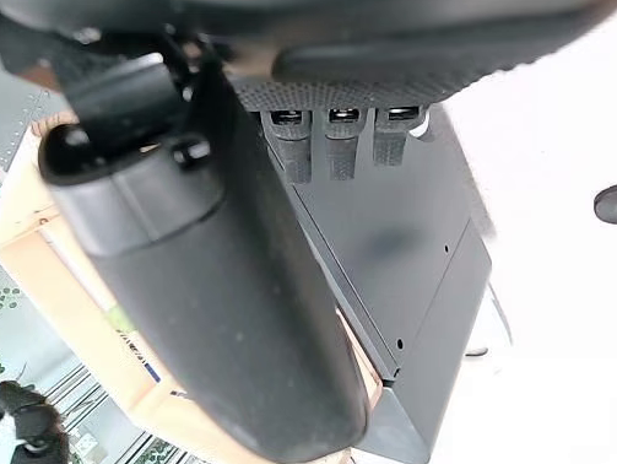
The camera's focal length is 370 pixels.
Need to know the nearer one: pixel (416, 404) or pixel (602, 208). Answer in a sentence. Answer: Pretty sure it's pixel (416, 404).
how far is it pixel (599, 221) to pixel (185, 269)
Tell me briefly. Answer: About 717 millimetres apart.
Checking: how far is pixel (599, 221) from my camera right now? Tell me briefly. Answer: 597 millimetres or so.
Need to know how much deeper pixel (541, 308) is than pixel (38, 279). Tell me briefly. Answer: Estimated 191 millimetres.
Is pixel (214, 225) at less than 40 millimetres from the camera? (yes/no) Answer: No.
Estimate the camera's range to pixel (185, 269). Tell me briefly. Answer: Roughly 60 millimetres from the viewpoint.
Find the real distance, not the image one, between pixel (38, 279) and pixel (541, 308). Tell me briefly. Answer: roughly 874 millimetres
